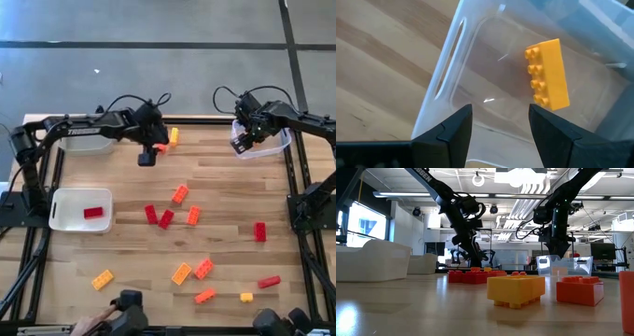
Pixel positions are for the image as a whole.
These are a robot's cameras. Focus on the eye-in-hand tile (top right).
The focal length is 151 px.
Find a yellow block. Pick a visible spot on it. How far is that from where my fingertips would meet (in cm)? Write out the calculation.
Where the fingertips would meet: at (502, 110), depth ≈ 10.9 cm
Yellow block: at (548, 74), depth ≈ 13.7 cm
Forward = object depth - fingertip depth = 13.7 - 10.9 = 2.8 cm
Right of the fingertips ≈ 4.5 cm
Down from the fingertips ≈ -2.8 cm
Straight-line distance = √(forward² + right² + down²) = √(2.8² + 4.5² + (-2.8)²) = 6.0 cm
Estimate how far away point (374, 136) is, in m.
0.16
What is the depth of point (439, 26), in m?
0.15
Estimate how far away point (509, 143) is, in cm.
18.1
